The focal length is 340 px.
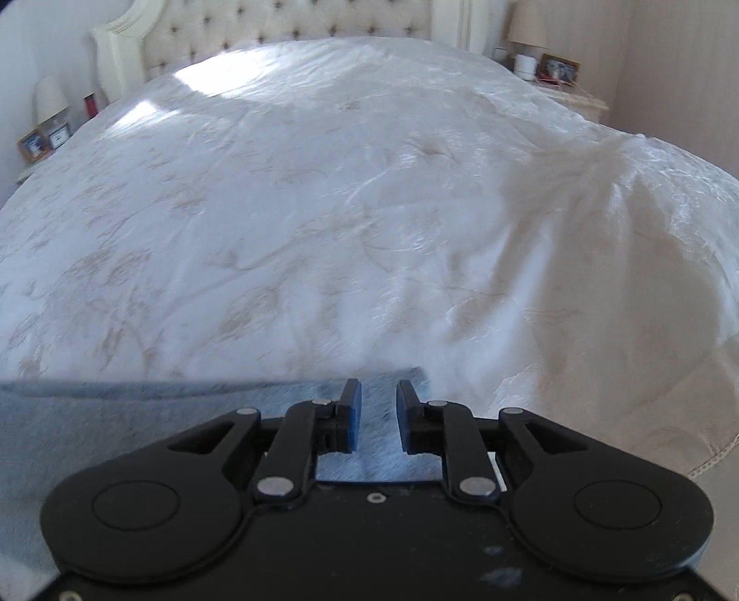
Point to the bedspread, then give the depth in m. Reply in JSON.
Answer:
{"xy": [347, 208], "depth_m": 0.382}

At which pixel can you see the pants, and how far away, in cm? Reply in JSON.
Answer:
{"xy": [115, 416], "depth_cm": 20.6}

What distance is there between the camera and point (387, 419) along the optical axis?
226 millimetres

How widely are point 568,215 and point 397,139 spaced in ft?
1.039

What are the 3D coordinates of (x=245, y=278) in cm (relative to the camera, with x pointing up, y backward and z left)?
(2.3, -31.0, 12.8)

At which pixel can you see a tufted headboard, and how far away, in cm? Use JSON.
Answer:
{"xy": [295, 27], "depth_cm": 112.1}

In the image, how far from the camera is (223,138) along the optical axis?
1.923ft

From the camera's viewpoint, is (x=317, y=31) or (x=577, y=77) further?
(x=577, y=77)

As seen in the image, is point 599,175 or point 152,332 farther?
point 599,175

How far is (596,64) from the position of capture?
1.358 m

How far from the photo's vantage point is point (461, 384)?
24.1 cm

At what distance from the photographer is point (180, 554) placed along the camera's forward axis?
34mm

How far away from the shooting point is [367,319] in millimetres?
280

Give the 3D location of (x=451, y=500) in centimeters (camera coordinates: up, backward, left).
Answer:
(-3.5, -5.3, -1.3)

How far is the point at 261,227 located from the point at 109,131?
1.035 meters

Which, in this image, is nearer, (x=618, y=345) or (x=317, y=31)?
(x=618, y=345)

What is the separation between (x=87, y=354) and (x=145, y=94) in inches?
49.79

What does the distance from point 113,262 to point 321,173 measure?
300 millimetres

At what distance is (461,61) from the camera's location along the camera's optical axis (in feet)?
3.073

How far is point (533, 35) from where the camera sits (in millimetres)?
1152
